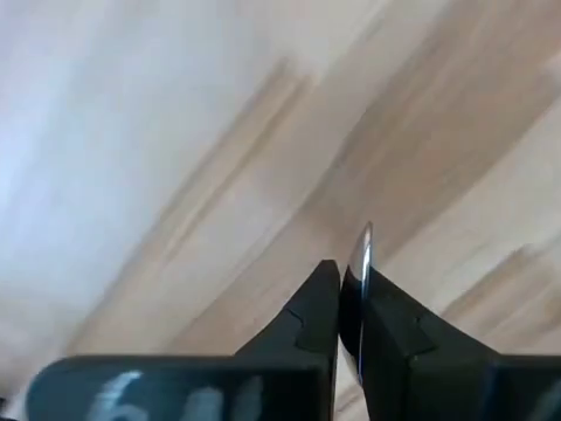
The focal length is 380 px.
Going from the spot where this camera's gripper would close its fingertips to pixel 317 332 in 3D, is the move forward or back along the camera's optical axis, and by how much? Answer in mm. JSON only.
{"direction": "back", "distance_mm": 44}

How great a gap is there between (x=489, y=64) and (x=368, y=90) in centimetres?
3.5

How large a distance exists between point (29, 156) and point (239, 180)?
61mm

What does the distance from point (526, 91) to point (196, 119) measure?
97 mm

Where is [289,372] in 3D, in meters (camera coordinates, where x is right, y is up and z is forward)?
(0.001, -0.015, 0.034)

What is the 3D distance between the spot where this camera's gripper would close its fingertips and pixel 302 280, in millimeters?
31

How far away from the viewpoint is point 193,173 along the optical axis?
0.118 m

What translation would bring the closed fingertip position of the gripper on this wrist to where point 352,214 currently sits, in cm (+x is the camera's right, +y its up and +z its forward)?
(0.5, 1.9, 1.6)

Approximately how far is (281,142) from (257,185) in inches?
0.62

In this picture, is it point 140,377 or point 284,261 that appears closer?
point 140,377

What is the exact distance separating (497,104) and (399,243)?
5.4 cm

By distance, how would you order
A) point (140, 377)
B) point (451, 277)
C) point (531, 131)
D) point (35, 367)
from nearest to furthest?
1. point (140, 377)
2. point (531, 131)
3. point (451, 277)
4. point (35, 367)

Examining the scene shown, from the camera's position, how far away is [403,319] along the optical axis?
6.8 cm

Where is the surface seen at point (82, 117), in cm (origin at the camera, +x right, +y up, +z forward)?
(-5.5, 2.6, 11.1)

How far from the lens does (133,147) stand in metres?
0.115

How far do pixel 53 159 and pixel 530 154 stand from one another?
0.146m

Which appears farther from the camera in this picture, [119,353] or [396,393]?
[119,353]

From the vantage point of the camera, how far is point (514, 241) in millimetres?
129

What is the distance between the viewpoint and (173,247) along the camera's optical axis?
130 mm

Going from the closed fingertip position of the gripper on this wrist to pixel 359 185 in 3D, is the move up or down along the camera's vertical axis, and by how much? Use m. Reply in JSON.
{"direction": "up", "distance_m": 0.028}

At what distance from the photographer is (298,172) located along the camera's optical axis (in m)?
0.118

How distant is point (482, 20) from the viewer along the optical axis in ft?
0.319

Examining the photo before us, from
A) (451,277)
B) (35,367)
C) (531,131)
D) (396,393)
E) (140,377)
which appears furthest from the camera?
(35,367)

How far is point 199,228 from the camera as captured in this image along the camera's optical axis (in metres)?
0.127

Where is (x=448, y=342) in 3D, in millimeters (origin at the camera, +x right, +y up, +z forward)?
(28, -22, 60)

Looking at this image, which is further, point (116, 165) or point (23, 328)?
point (23, 328)

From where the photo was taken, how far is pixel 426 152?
0.375 feet
